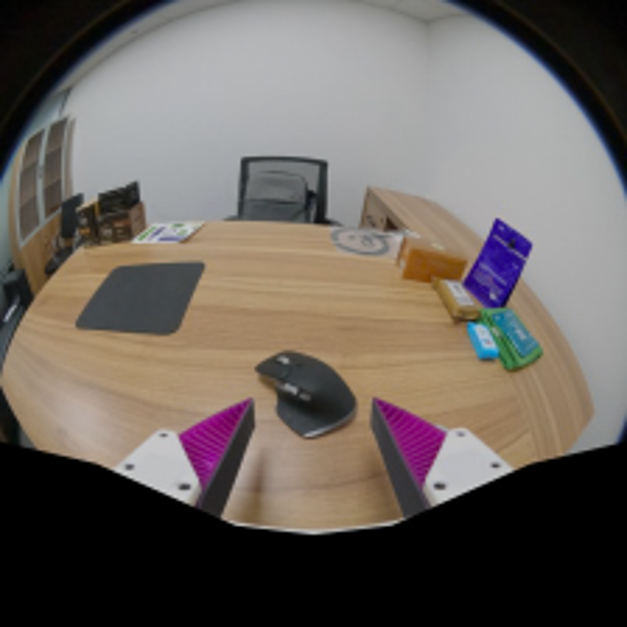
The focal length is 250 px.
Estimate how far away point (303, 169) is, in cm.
104.4
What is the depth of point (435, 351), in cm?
35.6
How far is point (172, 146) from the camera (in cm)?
127.9
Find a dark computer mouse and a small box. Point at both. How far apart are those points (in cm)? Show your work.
Dark computer mouse: pixel (314, 398), depth ≈ 23.6 cm
Small box: pixel (418, 258), depth ≈ 47.5 cm
Difference in the image plane ≈ 29.6 cm
Depth difference = 47.5 - 23.6 = 23.9 cm
Total distance = sqrt(difference in the image plane^2 + depth difference^2) = sqrt(29.6^2 + 23.9^2) = 38.0 cm
